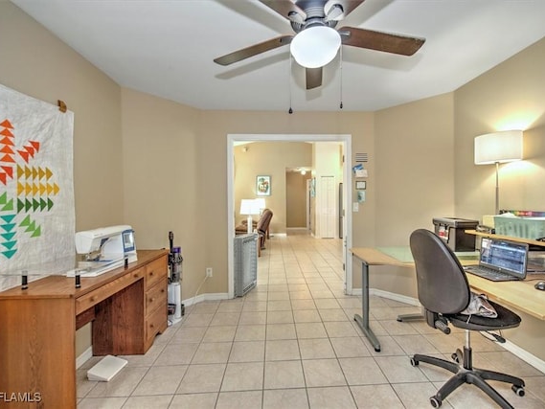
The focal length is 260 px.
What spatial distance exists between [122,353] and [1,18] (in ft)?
8.09

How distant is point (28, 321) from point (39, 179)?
2.88ft

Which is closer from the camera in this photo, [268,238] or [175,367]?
[175,367]

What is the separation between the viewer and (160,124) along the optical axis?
3.05 meters

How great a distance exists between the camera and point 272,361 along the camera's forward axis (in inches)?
82.8

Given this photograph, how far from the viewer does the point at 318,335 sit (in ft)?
8.13

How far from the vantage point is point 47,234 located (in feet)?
5.98

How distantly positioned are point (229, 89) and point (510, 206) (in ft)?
9.51

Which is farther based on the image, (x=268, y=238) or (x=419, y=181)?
(x=268, y=238)

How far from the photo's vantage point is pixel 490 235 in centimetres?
201

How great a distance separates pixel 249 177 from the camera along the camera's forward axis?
9466 mm

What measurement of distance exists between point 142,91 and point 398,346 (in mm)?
3617

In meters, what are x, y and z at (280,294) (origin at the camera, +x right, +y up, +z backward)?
(0.11, -1.24, -3.58)

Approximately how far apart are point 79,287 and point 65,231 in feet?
2.18

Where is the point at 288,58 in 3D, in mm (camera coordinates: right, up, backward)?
(143, 1239, -2213)

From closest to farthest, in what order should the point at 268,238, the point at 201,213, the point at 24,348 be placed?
the point at 24,348, the point at 201,213, the point at 268,238

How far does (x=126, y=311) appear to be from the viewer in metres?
2.25

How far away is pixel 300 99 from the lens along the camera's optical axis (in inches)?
119

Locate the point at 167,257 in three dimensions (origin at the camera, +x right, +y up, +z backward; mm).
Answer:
(-1057, -532, -2670)

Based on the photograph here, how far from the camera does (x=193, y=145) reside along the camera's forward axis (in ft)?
11.0

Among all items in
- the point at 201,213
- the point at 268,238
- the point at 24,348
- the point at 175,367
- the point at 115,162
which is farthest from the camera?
the point at 268,238

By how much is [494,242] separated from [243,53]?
89.2 inches
